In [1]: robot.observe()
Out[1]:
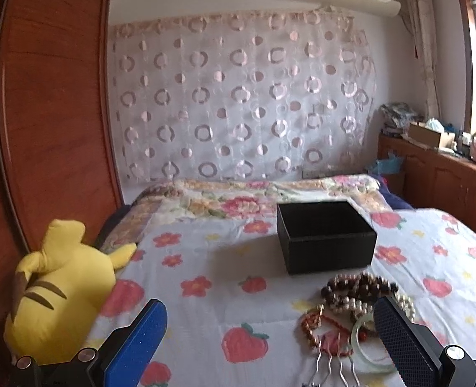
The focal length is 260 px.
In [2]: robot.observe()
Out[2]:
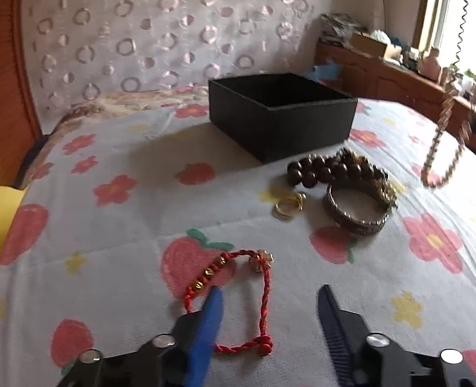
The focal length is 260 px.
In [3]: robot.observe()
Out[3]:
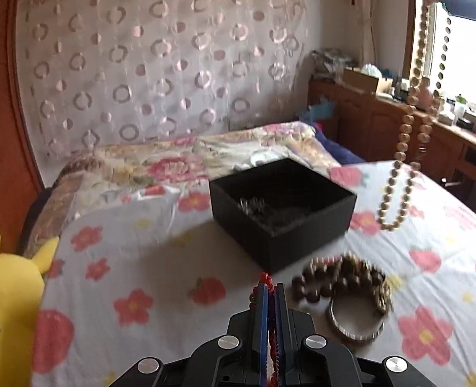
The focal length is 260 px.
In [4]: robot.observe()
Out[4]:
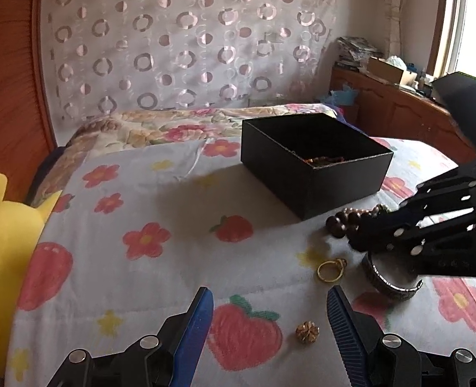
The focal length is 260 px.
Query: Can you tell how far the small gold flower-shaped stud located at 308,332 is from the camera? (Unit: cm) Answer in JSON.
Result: {"value_cm": 14}
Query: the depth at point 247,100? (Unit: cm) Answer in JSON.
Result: {"value_cm": 210}
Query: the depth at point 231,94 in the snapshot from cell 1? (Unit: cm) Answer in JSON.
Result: {"value_cm": 204}
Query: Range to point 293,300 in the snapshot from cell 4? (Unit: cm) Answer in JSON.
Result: {"value_cm": 17}
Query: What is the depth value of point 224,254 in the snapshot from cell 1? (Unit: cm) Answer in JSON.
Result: {"value_cm": 40}
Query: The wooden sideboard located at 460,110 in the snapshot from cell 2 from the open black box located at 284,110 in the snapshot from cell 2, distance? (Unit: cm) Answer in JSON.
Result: {"value_cm": 137}
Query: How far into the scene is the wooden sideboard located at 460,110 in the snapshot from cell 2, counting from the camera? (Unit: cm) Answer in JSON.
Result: {"value_cm": 93}
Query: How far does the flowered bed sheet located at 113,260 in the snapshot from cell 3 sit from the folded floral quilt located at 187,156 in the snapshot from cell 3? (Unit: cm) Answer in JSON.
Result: {"value_cm": 97}
